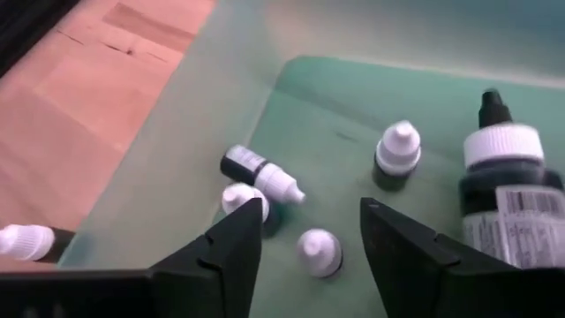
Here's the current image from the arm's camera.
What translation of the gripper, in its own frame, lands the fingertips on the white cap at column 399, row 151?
0.038 m right, 0.016 m up and 0.020 m forward, relative to the hand.
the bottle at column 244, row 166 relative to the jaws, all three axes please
The move is 0.032 m left, 0.001 m up and 0.041 m forward.
